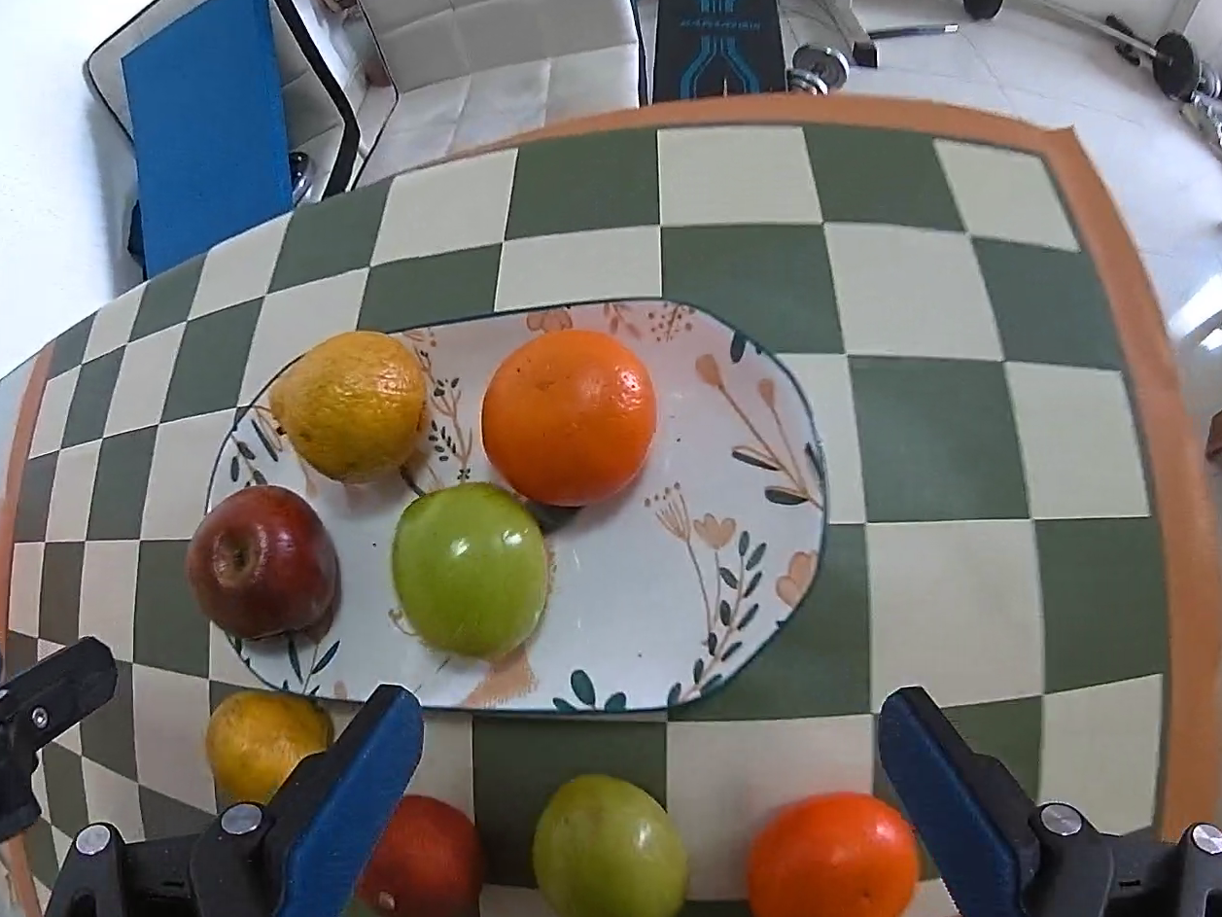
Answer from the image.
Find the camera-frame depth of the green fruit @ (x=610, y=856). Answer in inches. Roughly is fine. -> 7 in
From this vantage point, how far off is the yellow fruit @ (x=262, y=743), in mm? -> 189 mm
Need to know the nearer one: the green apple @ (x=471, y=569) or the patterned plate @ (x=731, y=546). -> The green apple
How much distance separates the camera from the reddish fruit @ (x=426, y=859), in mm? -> 177 mm
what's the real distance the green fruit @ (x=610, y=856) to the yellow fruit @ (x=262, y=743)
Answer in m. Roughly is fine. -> 0.14 m
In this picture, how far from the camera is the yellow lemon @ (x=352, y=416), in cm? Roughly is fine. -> 20 cm
